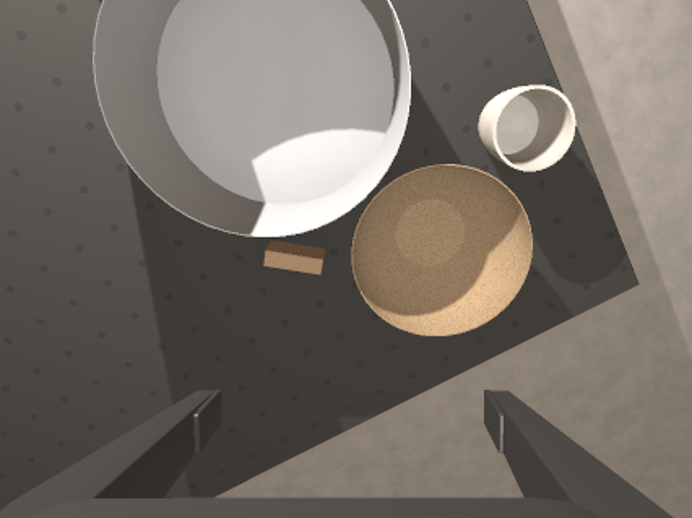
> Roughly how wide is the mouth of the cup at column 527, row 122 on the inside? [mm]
roughly 68 millimetres
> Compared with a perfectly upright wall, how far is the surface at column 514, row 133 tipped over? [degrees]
roughly 90 deg
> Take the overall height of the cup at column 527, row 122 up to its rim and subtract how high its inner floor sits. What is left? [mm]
roughly 65 millimetres
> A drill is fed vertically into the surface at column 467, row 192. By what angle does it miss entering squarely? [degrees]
roughly 48 deg
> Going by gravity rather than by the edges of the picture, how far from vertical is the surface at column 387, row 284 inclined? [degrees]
roughly 36 deg
